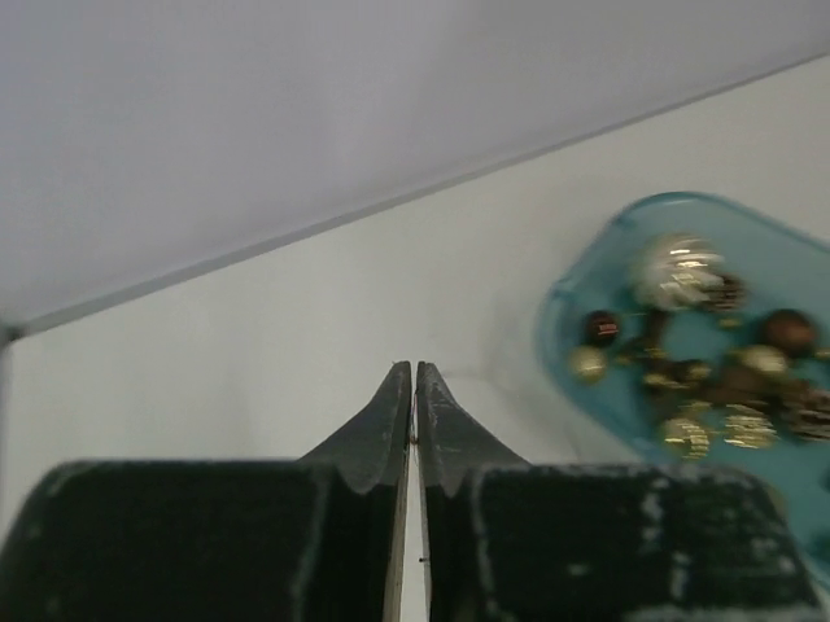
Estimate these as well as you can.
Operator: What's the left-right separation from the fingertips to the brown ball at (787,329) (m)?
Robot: 0.325 meters right
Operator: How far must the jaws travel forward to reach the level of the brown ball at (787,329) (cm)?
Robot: 18.7 centimeters
